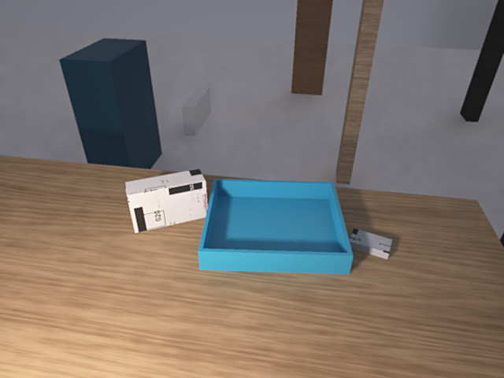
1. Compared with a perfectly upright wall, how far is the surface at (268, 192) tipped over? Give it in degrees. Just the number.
0
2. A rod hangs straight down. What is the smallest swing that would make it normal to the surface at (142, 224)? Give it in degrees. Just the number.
90
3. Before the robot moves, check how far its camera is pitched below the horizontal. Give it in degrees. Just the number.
34
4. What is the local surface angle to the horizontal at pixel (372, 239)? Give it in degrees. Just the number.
0
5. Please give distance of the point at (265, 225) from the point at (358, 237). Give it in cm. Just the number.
17.4
